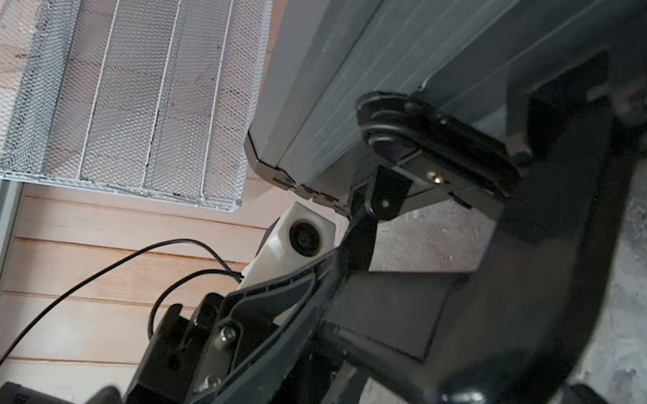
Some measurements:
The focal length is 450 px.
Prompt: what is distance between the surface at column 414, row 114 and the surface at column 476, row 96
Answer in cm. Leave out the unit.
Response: 1.8

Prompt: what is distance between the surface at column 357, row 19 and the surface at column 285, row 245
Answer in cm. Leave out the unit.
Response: 11.1

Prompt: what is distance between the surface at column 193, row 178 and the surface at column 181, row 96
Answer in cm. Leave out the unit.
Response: 10.1

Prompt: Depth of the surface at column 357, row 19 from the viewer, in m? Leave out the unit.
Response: 0.096

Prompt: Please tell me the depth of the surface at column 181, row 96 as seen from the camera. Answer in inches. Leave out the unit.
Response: 22.5

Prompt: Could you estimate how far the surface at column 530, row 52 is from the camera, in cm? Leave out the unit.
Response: 8.1

